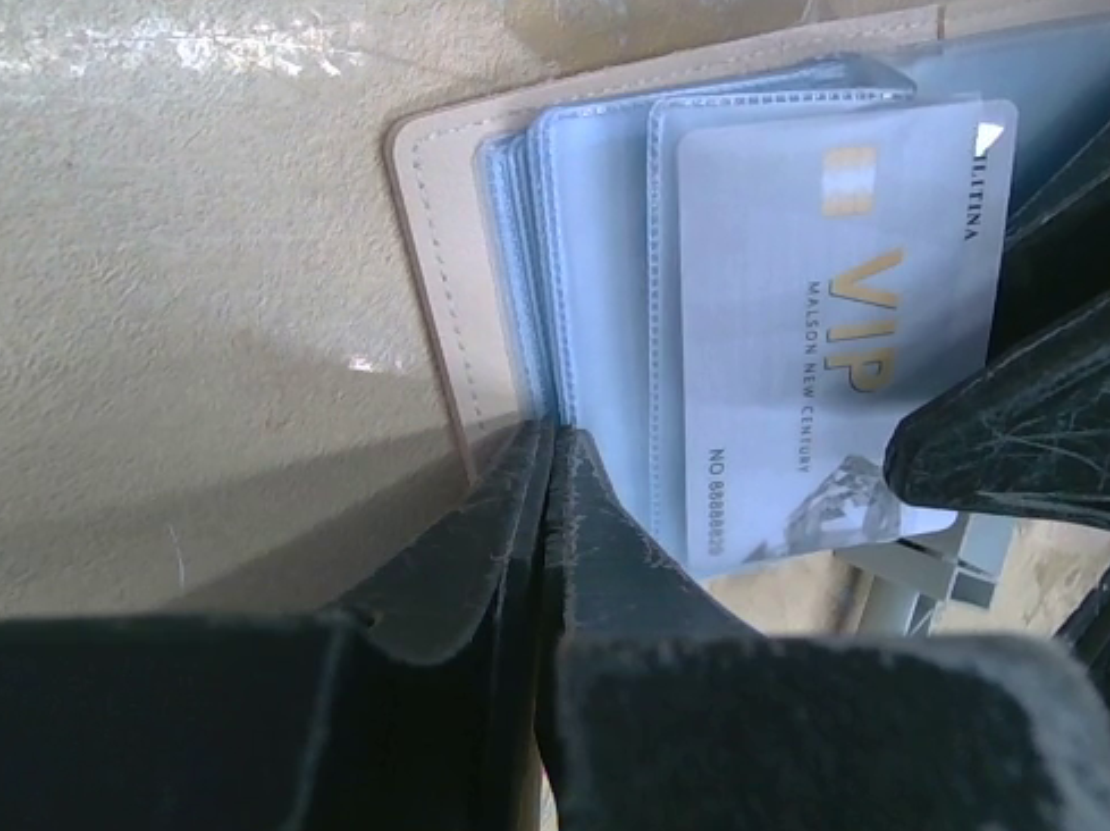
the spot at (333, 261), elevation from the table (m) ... 0.000
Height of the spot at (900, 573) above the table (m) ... 0.018
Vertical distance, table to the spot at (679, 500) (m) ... 0.016
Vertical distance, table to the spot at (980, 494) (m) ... 0.063
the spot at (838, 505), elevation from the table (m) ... 0.033
